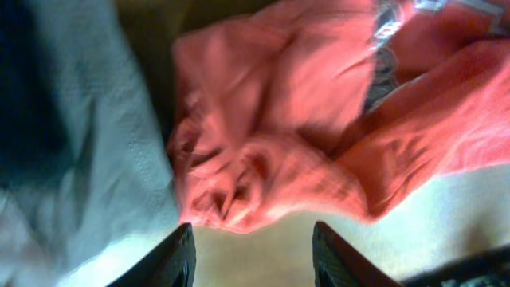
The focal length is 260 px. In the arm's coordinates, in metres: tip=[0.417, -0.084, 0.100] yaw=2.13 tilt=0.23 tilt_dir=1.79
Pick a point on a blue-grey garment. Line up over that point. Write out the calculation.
Blue-grey garment: at (85, 171)
Spot straight below the gripper: (233, 155)
Gap right in the image ≈ -0.078 m
Gap up in the image ≈ -0.004 m
Image right, in the arm's axes = (cos(yaw), sin(yaw)) = (cos(2.13), sin(2.13)) = (-0.531, 0.848)
Image up, in the arm's axes = (-sin(yaw), cos(yaw)) = (-0.848, -0.531)
Move = gap right · image right + gap up · image up = -0.078 · (-0.531, 0.848) + (-0.004) · (-0.848, -0.531) = (0.045, -0.064) m
New position = tip + move = (0.417, -0.084) + (0.045, -0.064) = (0.462, -0.148) m
Length of the move = √(0.045² + (-0.064)²) = 0.078 m
Lined up before moving (within 0.02 m)? 0.078 ≥ 0.02, so no
